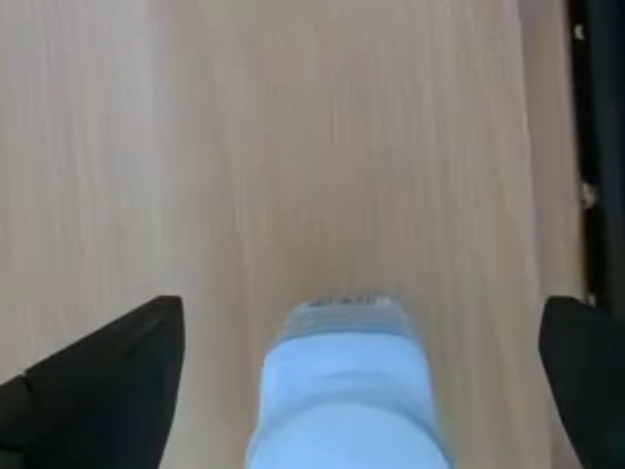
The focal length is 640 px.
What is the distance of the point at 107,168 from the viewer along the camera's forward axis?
200mm

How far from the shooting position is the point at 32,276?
0.203 meters

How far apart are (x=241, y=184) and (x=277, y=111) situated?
0.99 inches

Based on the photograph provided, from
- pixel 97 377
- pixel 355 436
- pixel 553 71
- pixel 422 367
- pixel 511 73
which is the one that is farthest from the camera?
pixel 553 71

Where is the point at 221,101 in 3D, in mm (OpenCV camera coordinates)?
(-28, -42, 198)

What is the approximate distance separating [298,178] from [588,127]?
0.391ft

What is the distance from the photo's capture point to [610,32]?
232mm

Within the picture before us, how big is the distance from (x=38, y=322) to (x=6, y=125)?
0.210ft

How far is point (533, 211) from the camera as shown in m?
0.195

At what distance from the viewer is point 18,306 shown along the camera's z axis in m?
0.204

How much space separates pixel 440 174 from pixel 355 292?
4.5 cm

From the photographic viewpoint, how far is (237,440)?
20.3 cm

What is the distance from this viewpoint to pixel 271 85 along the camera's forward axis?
0.197 m

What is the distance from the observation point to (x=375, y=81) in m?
0.195

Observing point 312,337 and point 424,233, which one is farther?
point 424,233

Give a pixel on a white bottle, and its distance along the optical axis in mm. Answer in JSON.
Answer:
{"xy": [346, 466], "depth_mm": 115}

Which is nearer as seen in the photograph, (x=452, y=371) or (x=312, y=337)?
(x=312, y=337)

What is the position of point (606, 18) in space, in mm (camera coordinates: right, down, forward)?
(107, -79, 232)
